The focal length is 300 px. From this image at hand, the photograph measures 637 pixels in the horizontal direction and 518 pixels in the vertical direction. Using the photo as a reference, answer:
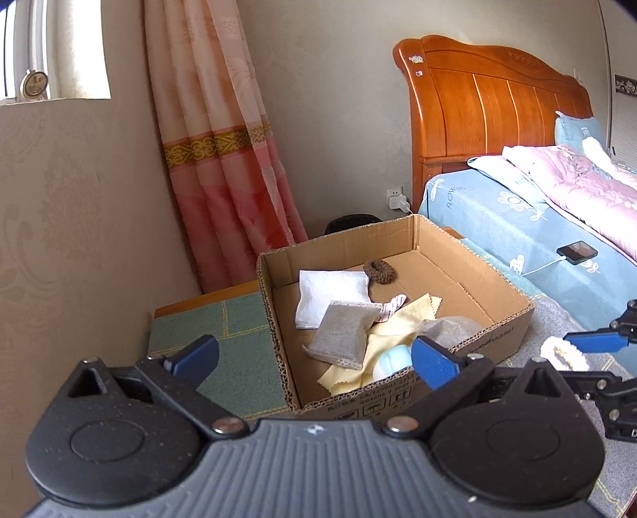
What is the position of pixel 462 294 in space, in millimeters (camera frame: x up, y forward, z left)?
(-34, 349, -190)

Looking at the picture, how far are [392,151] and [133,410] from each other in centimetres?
135.3

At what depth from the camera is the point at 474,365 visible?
83 millimetres

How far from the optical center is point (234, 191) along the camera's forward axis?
0.743 metres

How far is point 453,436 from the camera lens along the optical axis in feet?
0.170

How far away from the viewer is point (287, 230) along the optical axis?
89.2 cm

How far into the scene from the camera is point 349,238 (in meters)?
0.421

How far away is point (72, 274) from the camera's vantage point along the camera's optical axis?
0.234 m

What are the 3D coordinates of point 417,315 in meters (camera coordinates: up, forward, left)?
(-0.055, 0.326, -0.119)

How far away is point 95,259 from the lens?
289 millimetres

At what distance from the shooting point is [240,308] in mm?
411

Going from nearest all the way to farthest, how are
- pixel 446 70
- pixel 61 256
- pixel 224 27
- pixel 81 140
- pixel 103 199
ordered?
pixel 61 256 → pixel 81 140 → pixel 103 199 → pixel 224 27 → pixel 446 70

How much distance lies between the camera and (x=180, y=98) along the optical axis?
597 mm

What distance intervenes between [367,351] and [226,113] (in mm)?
659

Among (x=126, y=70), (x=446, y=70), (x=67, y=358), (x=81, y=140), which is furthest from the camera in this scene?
(x=446, y=70)

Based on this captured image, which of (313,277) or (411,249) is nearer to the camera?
(313,277)

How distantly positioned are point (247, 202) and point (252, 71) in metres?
0.395

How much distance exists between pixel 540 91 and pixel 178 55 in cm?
175.0

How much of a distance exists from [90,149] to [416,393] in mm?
482

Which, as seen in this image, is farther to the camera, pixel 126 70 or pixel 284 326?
pixel 126 70

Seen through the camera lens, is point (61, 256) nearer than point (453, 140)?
Yes

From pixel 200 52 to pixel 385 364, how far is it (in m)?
0.769

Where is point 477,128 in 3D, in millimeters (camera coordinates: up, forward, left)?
(614, 1062, -718)
